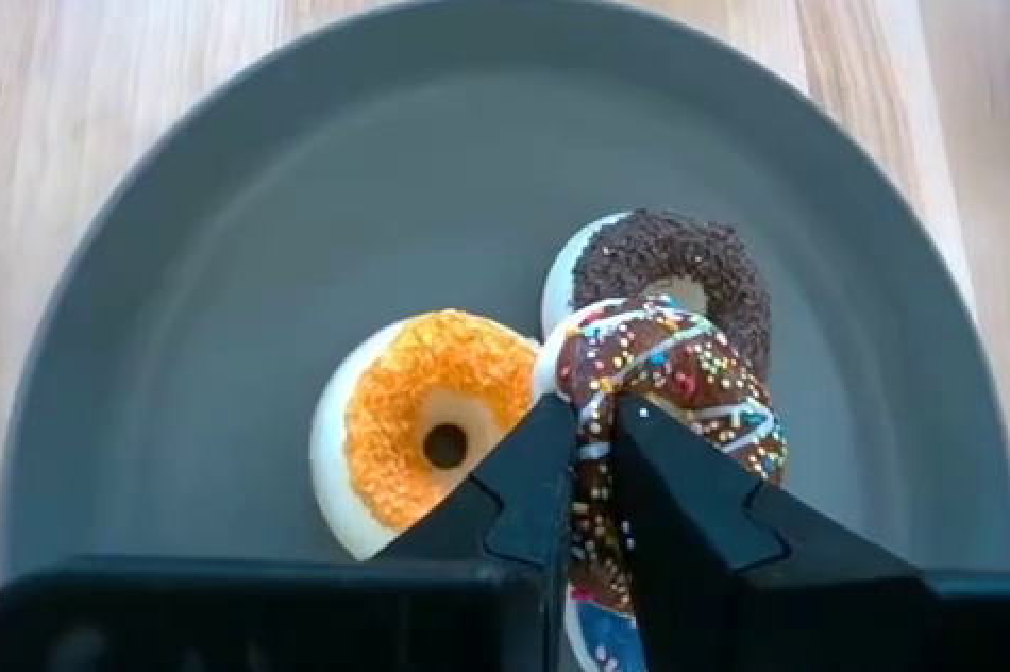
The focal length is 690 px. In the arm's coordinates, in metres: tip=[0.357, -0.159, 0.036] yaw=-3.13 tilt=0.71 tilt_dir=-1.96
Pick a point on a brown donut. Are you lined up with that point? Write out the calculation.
Brown donut: pixel (672, 271)
Going straight down, the gripper lands at: (482, 448)
Gap right in the image ≈ 0.032 m
Gap up in the image ≈ 0.035 m
Image right, in the arm's axes = (cos(yaw), sin(yaw)) = (cos(-3.13), sin(-3.13)) = (-1.000, -0.012)
Image up, in the arm's axes = (-sin(yaw), cos(yaw)) = (0.012, -1.000)
Move = gap right × image right + gap up × image up = 0.032 × (-1.000, -0.012) + 0.035 × (0.012, -1.000) = (-0.032, -0.035) m
Target = tip + move = (0.357, -0.159) + (-0.032, -0.035) = (0.325, -0.194) m
Length of the move = √((-0.032)² + (-0.035)²) = 0.047 m
Lined up (within 0.02 m)? 0.047 ≥ 0.02, so no
